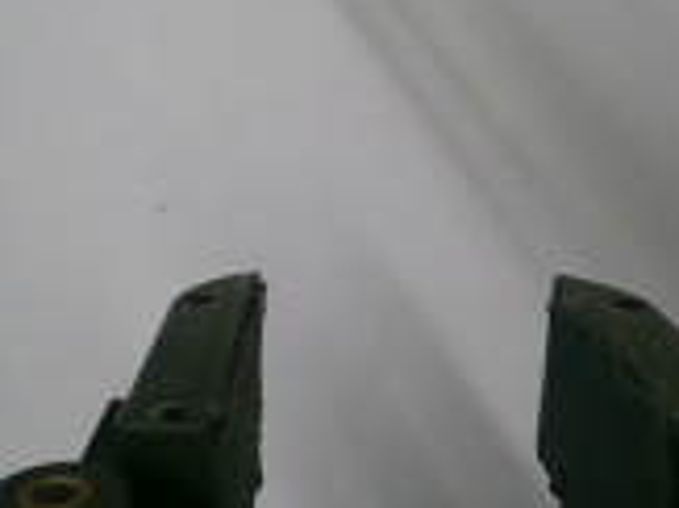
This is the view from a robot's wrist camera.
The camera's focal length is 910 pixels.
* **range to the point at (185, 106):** 17.3 cm.
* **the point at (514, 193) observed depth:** 16.2 cm.
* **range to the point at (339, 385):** 15.2 cm.
